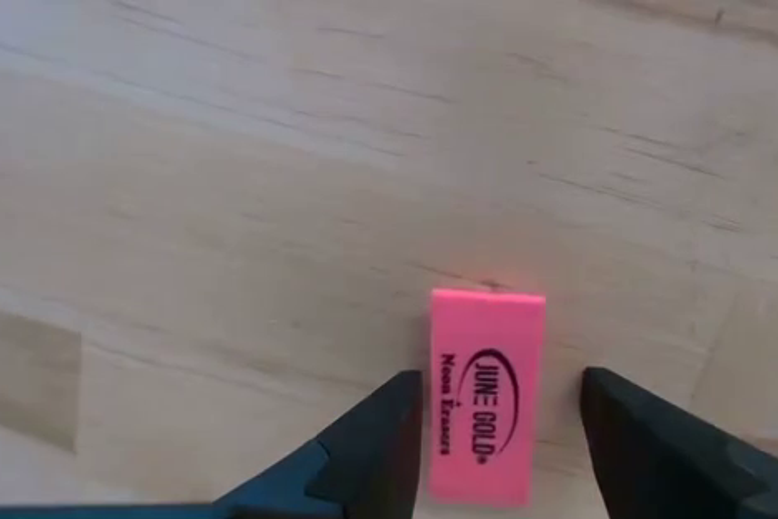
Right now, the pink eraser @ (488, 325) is 2cm from the gripper tips.
